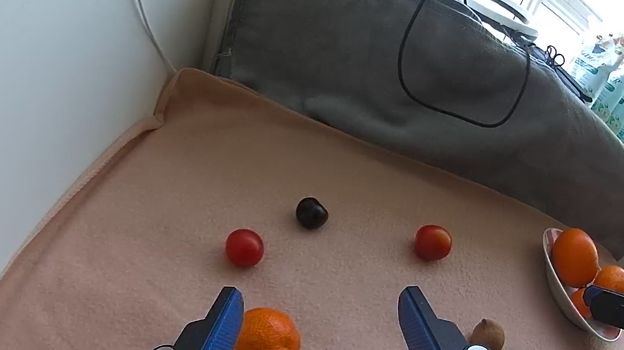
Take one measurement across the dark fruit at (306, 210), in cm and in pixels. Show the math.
True span ~ 2.4 cm
Edges: (299, 202), (321, 225)
Span in pixels = sqrt((321 - 299)**2 + (225 - 202)**2) = 32 px
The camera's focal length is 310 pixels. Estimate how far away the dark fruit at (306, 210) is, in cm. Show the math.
Depth = focal length * true span / span in pixels = 310 * 2.4 / 32 = 23.2 cm
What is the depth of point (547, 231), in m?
0.33
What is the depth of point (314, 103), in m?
0.34
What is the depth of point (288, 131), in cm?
33.1
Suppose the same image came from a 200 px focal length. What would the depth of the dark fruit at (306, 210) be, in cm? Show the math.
Depth = focal length * true span / span in pixels = 200 * 2.4 / 32 = 15.0 cm
